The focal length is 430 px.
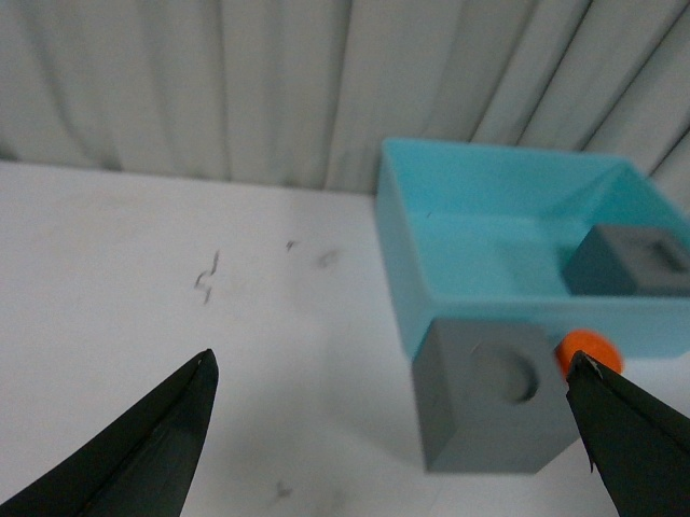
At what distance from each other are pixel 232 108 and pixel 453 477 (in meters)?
0.419

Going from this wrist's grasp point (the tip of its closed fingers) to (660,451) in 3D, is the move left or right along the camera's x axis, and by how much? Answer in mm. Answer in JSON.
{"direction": "right", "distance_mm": 46}

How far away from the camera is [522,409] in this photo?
286 millimetres

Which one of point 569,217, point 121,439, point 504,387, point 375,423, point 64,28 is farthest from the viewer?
point 569,217

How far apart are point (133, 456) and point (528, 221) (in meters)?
0.589

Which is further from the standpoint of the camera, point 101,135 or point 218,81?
point 101,135

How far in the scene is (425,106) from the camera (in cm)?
47.3

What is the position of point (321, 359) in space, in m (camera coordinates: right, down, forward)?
(-0.021, 0.086, 0.391)

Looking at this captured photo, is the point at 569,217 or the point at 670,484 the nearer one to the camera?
the point at 670,484

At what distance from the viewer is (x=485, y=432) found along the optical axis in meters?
0.276

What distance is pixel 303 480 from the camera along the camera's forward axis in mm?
315

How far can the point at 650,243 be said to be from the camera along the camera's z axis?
0.441m

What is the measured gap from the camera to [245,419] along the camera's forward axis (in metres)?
0.343

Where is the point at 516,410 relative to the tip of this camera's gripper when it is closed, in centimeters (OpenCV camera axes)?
(10.6, 7.6, 18.3)

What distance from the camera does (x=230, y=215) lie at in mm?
512

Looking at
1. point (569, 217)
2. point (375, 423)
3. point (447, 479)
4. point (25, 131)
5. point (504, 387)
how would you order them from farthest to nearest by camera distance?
point (569, 217) → point (25, 131) → point (375, 423) → point (447, 479) → point (504, 387)

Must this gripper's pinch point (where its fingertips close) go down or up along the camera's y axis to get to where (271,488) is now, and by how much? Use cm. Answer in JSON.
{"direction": "down", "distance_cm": 14.0}

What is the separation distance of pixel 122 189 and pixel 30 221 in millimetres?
102

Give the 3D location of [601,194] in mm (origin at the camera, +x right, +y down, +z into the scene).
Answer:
(335, -92, 557)

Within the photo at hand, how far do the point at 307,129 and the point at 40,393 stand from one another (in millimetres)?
364

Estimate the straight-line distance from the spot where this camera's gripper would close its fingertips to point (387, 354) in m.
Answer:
0.308

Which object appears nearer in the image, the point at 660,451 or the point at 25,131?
the point at 660,451

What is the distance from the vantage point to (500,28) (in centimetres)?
42.2

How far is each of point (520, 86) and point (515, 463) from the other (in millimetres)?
370

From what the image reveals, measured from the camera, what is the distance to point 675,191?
574 millimetres

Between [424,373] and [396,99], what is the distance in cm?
28.8

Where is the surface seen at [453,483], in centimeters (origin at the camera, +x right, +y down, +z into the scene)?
(8.3, 16.7, 32.7)
